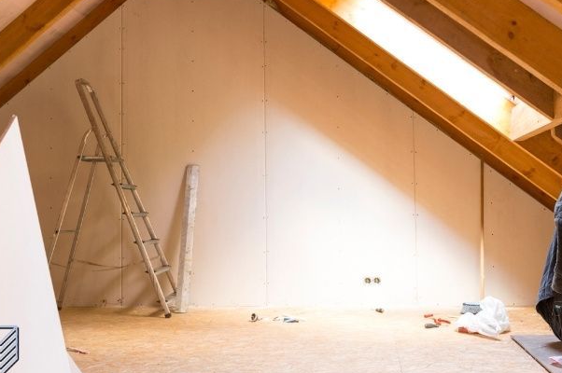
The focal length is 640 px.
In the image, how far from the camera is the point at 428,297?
5.19 meters

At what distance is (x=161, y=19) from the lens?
217 inches

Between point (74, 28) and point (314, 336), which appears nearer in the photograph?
point (314, 336)

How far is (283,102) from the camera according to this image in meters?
5.37

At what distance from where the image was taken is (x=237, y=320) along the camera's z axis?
15.7 feet

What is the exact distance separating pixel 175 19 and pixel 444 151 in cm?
252

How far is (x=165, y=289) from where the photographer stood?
5407 millimetres

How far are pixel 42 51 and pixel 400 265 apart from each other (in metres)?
3.42

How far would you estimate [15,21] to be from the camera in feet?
14.6

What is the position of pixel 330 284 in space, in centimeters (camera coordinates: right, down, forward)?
(41, 81, 527)

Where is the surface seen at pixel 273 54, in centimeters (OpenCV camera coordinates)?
(-6, -110, 538)

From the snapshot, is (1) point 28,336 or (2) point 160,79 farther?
(2) point 160,79

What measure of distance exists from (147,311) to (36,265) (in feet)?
10.6

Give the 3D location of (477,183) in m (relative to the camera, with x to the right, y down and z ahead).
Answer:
(1.61, -0.03, 5.18)

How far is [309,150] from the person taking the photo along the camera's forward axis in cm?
534

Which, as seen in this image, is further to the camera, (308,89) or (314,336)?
(308,89)

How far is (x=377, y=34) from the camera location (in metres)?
3.89

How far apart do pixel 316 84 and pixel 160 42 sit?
4.50 feet

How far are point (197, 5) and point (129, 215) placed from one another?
192cm

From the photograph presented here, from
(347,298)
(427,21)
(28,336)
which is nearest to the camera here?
(28,336)

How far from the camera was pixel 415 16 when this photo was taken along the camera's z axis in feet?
10.1

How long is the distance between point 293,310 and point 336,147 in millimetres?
1377

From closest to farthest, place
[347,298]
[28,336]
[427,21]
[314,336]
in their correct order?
[28,336]
[427,21]
[314,336]
[347,298]
